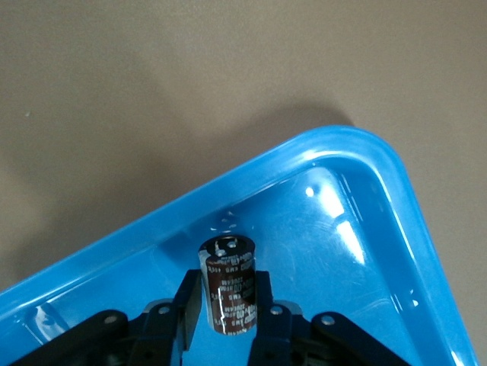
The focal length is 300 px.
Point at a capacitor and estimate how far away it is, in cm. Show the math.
Position in the image: (227, 261)
Edges: (226, 235), (228, 334)
Size in the image = √((228 − 226)² + (334 − 235)²) = 99 px
Physical size ≈ 5.1 cm
Depth = focal length × physical size / size in the image = 300 × 5.1 / 99 = 15.5 cm
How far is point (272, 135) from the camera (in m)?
0.157
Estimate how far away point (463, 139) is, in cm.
15.9
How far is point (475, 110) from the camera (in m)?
0.154
